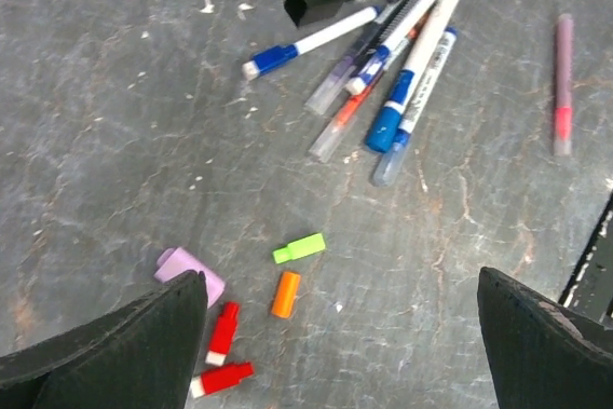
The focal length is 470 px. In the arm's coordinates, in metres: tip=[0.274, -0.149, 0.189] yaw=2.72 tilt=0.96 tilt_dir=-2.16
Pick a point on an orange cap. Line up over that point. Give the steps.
Orange cap: at (283, 305)
Going straight down, the gripper lands at: (283, 264)
Offset right in the picture ≈ -0.001 m
Offset up in the picture ≈ -0.028 m
Picture right, in the arm's axes = (cos(yaw), sin(yaw)) = (cos(2.72), sin(2.72)) = (-0.912, 0.409)
Picture up, in the arm's axes = (-sin(yaw), cos(yaw)) = (-0.409, -0.912)
Move = offset right × picture right + offset up × picture up = -0.001 × (-0.912, 0.409) + (-0.028) × (-0.409, -0.912) = (0.012, 0.025) m
New position = tip + move = (0.274, -0.149) + (0.012, 0.025) = (0.286, -0.124) m
Distance to move = √(0.012² + 0.025²) = 0.028 m
Already lined up (within 0.02 m)? 0.028 ≥ 0.02, so no
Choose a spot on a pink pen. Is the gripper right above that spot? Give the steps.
Pink pen: at (566, 23)
Going straight down, the gripper lands at: (283, 264)
Offset right in the picture ≈ 0.233 m
Offset up in the picture ≈ 0.196 m
Picture right, in the arm's axes = (cos(yaw), sin(yaw)) = (cos(2.72), sin(2.72)) = (-0.912, 0.409)
Picture up, in the arm's axes = (-sin(yaw), cos(yaw)) = (-0.409, -0.912)
Move = offset right × picture right + offset up × picture up = 0.233 × (-0.912, 0.409) + 0.196 × (-0.409, -0.912) = (-0.293, -0.083) m
New position = tip + move = (0.274, -0.149) + (-0.293, -0.083) = (-0.019, -0.232) m
Distance to move = √((-0.293)² + (-0.083)²) = 0.305 m
Lined up (within 0.02 m)? 0.305 ≥ 0.02, so no
